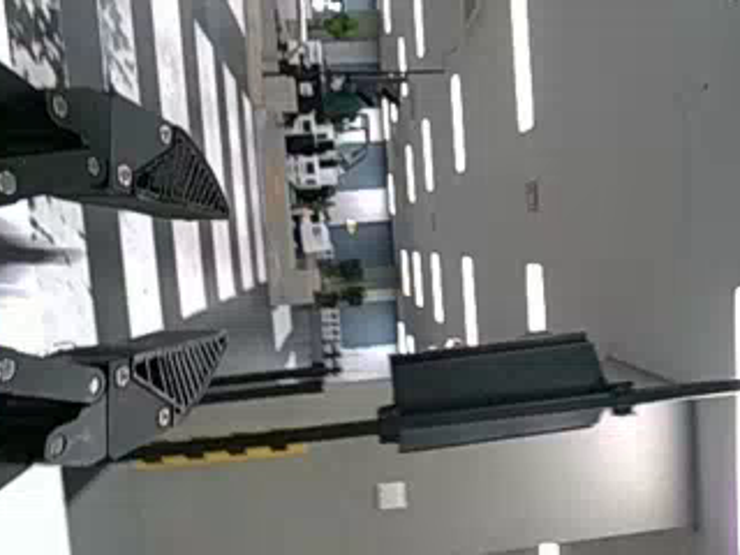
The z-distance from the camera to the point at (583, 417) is 1.66 m.
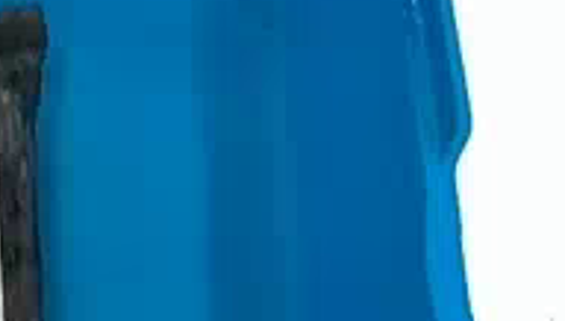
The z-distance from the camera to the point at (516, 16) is 0.38 m.
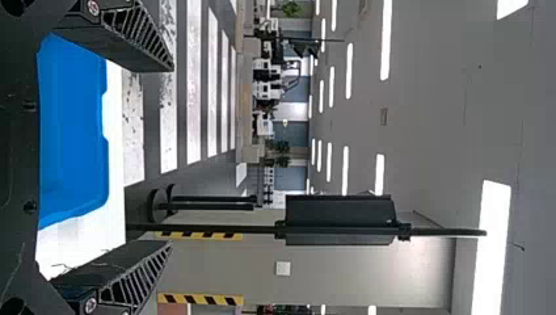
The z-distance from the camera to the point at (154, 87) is 2.46 m.
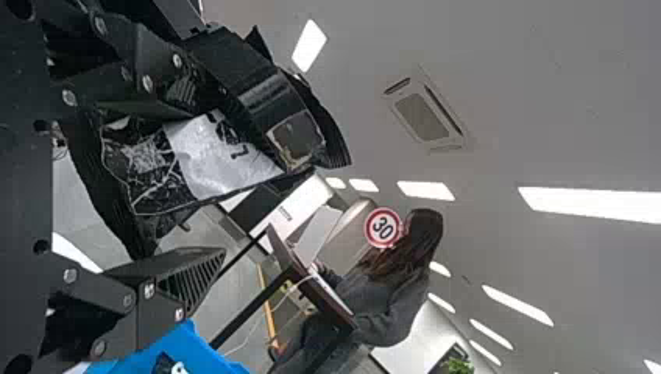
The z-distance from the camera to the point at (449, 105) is 2.89 m.
